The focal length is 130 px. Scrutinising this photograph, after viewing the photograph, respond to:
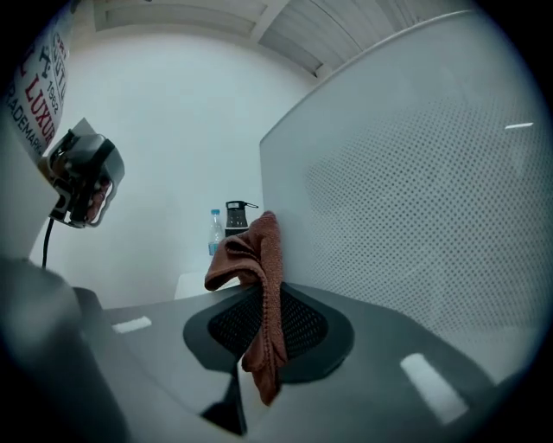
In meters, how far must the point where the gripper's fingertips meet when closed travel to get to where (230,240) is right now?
0.047

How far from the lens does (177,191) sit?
408 millimetres

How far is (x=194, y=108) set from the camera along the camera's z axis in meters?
0.440

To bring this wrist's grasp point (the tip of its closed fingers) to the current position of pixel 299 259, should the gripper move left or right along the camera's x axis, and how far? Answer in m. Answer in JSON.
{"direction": "right", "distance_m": 0.028}

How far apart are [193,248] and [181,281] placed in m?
0.127

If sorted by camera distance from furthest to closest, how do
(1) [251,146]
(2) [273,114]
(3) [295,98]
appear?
(3) [295,98]
(2) [273,114]
(1) [251,146]

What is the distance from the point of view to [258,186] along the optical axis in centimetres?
60.0

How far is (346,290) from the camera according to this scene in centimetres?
8.1

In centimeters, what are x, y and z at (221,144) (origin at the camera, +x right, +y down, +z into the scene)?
(-23.5, -33.1, 51.1)

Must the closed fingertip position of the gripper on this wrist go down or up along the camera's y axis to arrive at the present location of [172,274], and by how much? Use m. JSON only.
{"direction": "down", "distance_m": 0.146}

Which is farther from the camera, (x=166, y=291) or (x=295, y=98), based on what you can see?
(x=295, y=98)

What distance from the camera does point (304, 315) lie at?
2.67 inches

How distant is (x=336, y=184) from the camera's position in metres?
0.088

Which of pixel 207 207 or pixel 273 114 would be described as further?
pixel 273 114

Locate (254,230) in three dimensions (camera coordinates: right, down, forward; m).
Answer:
(-0.018, 0.010, 0.112)

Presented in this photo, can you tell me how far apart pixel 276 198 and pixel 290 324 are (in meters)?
0.108

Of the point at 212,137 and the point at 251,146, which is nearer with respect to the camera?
the point at 212,137

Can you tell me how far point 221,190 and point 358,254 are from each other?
0.522 metres

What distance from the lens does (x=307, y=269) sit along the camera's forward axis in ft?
0.342

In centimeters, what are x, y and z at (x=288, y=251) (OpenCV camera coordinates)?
(1.3, 3.1, 12.4)

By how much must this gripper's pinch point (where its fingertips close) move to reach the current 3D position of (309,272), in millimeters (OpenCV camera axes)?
(36, -8, -4)

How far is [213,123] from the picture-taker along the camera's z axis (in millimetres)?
491

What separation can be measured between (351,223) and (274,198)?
0.074 meters

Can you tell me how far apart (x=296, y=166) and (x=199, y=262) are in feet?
1.606

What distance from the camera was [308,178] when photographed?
0.350 ft

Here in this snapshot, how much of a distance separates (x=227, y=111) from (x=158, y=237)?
2.135ft

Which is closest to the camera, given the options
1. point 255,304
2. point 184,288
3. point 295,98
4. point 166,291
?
point 255,304
